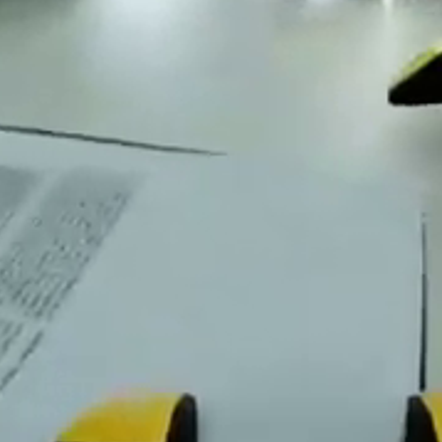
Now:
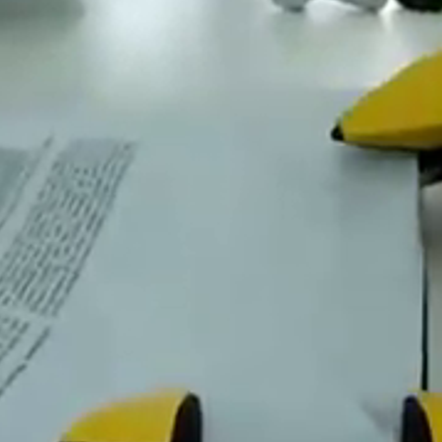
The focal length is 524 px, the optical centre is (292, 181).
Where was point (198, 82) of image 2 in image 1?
[195, 67]
